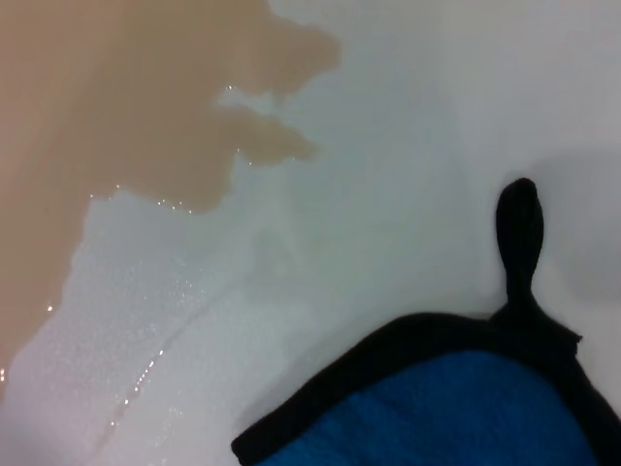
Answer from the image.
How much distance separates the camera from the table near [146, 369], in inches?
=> 9.0 inches
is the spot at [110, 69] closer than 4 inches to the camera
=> No
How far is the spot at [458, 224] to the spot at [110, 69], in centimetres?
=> 14.3 centimetres
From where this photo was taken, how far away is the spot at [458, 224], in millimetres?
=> 218 millimetres
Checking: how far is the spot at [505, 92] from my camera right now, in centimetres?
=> 21.6 centimetres
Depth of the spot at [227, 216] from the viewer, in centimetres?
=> 22.3 centimetres
